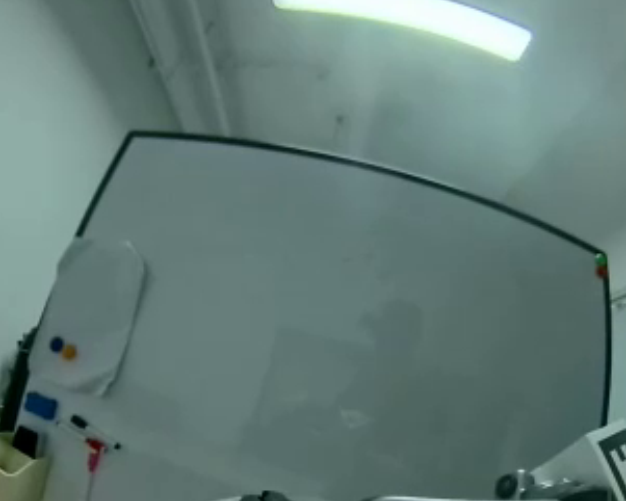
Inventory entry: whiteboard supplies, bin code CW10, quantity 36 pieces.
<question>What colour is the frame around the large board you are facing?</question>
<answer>Black</answer>
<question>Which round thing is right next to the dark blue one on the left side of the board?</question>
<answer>A round orange one is right next to it.</answer>
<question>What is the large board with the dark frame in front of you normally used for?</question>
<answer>Writing and drawing with markers</answer>
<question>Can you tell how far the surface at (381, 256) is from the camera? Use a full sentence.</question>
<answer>From the viewpoint of this photo, the surface at (381, 256) is 610 mm away.</answer>
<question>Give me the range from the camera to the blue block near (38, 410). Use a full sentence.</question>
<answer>Looking through the camera, the blue block near (38, 410) is about 388 mm away.</answer>
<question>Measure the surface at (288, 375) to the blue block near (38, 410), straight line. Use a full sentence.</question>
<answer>The blue block near (38, 410) lies at a distance from the surface at (288, 375) of about 483 mm.</answer>
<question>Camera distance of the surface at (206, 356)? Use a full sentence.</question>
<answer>The depth of the surface at (206, 356) is 485 mm.</answer>
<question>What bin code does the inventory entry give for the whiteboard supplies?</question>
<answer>The bin code for the whiteboard supplies is CW10.</answer>
